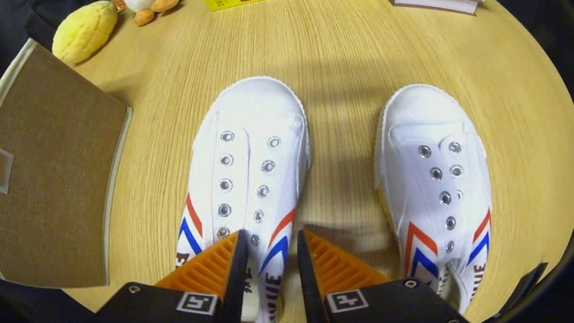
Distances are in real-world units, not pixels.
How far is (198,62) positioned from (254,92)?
14.1 cm

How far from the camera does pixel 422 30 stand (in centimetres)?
20.6

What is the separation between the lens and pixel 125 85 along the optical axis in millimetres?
266

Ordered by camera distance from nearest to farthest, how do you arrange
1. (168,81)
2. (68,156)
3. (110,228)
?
(68,156), (110,228), (168,81)

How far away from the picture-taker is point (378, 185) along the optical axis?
0.15m

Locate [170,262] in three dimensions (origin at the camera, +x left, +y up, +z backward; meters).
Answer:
(0.102, -0.108, -0.174)

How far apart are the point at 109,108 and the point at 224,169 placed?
0.609 feet

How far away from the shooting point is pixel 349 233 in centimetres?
16.0

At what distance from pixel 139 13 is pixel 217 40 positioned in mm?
229

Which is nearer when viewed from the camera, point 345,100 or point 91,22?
point 345,100

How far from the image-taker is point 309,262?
0.11 meters

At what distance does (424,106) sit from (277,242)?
0.14 meters

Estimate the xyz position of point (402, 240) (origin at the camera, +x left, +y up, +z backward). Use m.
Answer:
(-0.071, -0.056, -0.123)

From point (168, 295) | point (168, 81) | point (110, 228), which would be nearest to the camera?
point (168, 295)

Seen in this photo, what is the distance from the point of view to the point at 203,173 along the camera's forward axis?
5.92 inches

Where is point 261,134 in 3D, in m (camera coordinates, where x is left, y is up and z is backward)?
(0.017, 0.020, -0.155)

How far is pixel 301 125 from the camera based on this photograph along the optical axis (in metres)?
0.15

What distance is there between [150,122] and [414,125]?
259 mm

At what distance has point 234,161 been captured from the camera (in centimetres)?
14.9

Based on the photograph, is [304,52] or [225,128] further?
[304,52]

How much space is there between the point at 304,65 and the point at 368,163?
128 millimetres

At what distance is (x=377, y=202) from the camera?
0.16 m

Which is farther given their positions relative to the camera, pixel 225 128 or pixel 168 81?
pixel 168 81
